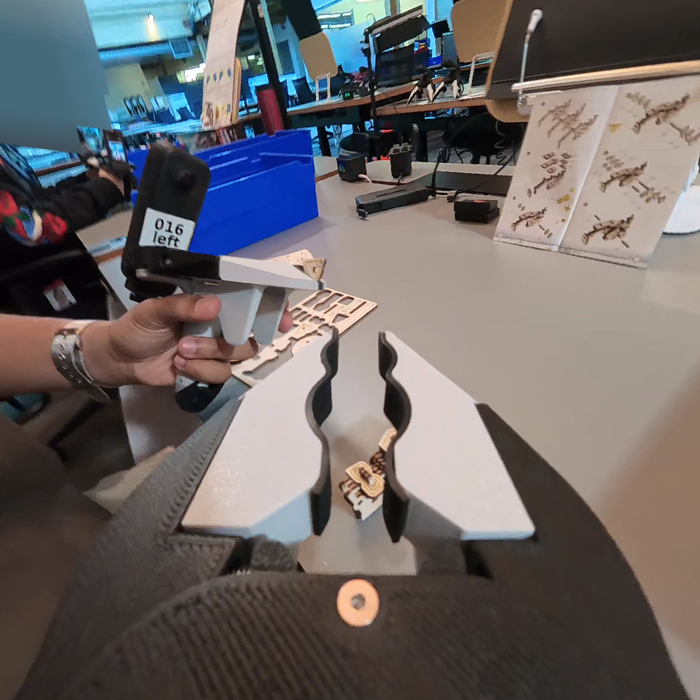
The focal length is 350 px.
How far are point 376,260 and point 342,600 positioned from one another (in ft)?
1.540

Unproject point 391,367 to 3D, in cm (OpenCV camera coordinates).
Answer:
(1.4, 0.6, 11.9)

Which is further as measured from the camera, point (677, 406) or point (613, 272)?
point (613, 272)

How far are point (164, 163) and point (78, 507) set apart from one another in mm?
258

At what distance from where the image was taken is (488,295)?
1.208 ft

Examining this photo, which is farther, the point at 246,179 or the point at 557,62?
the point at 246,179

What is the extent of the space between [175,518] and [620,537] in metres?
0.214

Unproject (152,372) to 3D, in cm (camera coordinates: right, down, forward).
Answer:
(-16.0, 1.9, 28.6)

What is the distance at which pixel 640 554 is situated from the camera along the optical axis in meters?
0.163

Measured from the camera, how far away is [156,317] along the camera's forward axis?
250mm

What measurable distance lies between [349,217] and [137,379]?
0.486 metres

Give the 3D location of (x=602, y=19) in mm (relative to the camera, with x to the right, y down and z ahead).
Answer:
(268, -348, 373)

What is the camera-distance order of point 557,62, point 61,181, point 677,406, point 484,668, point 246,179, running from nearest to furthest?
point 484,668
point 677,406
point 557,62
point 246,179
point 61,181

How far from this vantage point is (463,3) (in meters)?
1.602

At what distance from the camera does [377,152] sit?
7.916ft

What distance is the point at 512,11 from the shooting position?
44.4 cm

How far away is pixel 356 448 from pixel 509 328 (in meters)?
0.186

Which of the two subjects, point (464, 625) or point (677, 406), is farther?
point (677, 406)

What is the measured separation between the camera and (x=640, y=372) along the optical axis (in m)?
0.251

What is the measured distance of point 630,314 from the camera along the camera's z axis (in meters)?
0.303

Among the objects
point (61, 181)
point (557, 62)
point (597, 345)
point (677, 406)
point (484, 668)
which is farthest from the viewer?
point (61, 181)

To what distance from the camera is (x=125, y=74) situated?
16.986ft

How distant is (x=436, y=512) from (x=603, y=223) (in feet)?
1.446
